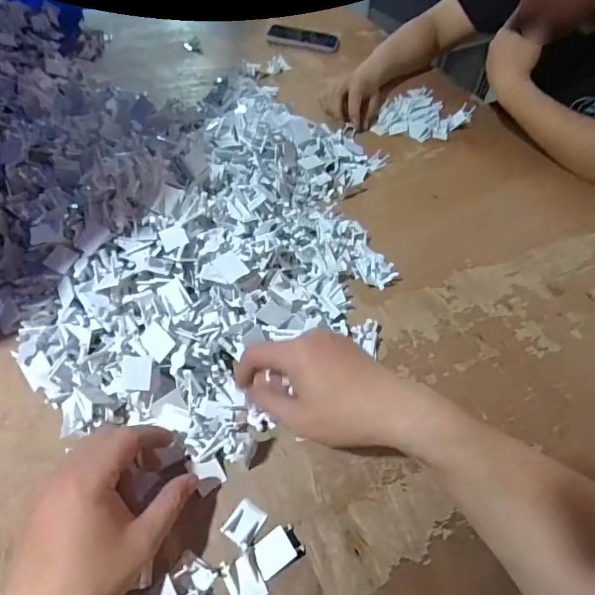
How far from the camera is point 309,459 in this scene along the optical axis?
379 mm

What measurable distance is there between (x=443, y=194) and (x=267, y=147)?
0.264 m

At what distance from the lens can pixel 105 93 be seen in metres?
0.624

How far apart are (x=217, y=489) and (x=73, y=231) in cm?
27.6

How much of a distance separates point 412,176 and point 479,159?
0.479ft

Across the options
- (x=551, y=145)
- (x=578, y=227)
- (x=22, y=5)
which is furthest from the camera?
(x=22, y=5)

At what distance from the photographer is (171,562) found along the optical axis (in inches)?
12.62

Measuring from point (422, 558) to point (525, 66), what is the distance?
27.72 inches

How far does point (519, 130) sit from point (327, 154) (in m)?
0.345

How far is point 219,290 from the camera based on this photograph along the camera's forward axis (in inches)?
17.13

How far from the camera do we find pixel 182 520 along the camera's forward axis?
13.37 inches

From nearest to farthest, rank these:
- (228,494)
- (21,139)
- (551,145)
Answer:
(228,494), (21,139), (551,145)

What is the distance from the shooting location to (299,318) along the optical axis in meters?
0.435

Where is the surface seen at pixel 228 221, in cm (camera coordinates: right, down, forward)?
(-7.3, -8.0, 46.8)

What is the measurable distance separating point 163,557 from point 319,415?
15.6 cm

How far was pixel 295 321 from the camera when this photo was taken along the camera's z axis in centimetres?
43.6

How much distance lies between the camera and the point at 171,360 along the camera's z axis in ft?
1.258

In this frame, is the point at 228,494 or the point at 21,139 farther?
the point at 21,139

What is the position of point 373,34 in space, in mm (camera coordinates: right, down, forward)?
(165, -571, 962)

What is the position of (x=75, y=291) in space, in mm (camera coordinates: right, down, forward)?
(-205, -5, 408)

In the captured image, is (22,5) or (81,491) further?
(22,5)

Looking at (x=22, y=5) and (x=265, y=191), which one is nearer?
(x=265, y=191)

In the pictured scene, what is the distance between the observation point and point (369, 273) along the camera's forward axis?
50.6 cm
